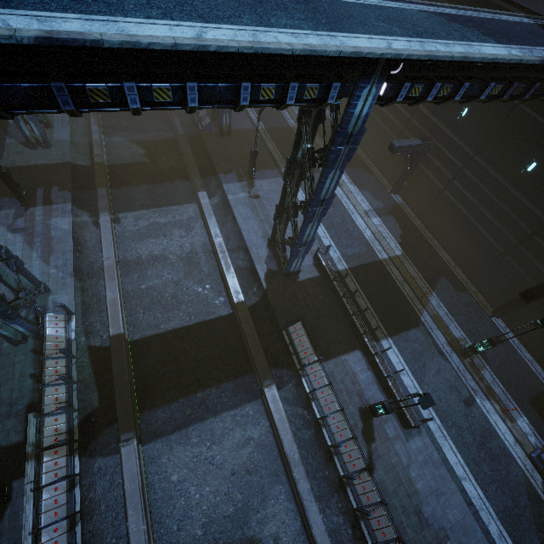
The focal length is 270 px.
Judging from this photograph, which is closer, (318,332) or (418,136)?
(318,332)

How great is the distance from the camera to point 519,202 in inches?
624

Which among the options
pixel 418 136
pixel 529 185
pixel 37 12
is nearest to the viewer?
pixel 37 12

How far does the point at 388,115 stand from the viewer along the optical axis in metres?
22.9

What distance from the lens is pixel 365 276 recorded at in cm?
1834

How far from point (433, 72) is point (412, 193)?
51.9 ft

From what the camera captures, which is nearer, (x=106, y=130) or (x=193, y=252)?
(x=193, y=252)

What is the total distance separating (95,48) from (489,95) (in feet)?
44.0

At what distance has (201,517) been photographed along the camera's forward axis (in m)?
11.4

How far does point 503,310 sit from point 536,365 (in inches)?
146

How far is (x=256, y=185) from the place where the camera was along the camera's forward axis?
844 inches

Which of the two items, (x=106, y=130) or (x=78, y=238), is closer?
(x=78, y=238)

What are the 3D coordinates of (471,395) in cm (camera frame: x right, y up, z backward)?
(1104, -685, -1506)

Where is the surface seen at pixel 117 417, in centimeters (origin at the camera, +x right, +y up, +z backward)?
(-693, -654, -1221)

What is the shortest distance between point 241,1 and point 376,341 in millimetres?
15799

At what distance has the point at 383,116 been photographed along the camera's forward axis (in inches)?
918

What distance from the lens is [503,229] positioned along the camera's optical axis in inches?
669

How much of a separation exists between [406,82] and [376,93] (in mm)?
1001

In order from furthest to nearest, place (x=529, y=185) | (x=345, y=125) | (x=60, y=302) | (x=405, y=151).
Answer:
(x=405, y=151)
(x=529, y=185)
(x=60, y=302)
(x=345, y=125)

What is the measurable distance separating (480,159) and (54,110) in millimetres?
21686

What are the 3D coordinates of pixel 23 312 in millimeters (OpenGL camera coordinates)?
(-12447, -2021, -13617)

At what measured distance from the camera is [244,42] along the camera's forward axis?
5715 mm

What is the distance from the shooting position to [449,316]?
17.7 metres
